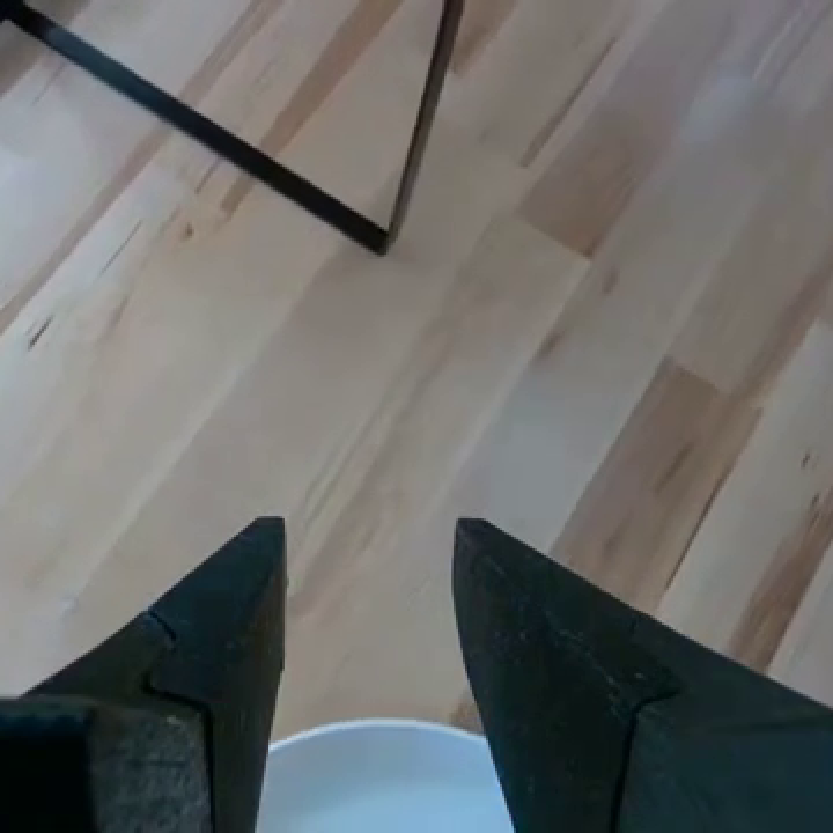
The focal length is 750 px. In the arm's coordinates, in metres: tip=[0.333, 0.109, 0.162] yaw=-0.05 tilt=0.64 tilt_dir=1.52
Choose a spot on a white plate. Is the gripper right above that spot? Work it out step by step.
White plate: pixel (380, 776)
Going straight down, the gripper lands at: (340, 611)
Error right in the picture ~ 0.013 m
Error up in the picture ~ -0.055 m
Picture right, in the arm's axes = (cos(yaw), sin(yaw)) = (cos(-0.05), sin(-0.05)) = (0.999, -0.050)
Picture up, in the arm's axes = (-sin(yaw), cos(yaw)) = (0.050, 0.999)
Move = error right * picture right + error up * picture up = 0.013 * (0.999, -0.050) + (-0.055) * (0.050, 0.999) = (0.010, -0.056) m
New position = tip + move = (0.333, 0.109) + (0.010, -0.056) = (0.343, 0.053) m
Length of the move = sqrt(0.010**2 + (-0.056)**2) = 0.057 m
Lined up (within 0.02 m)? 0.057 >= 0.02, so no
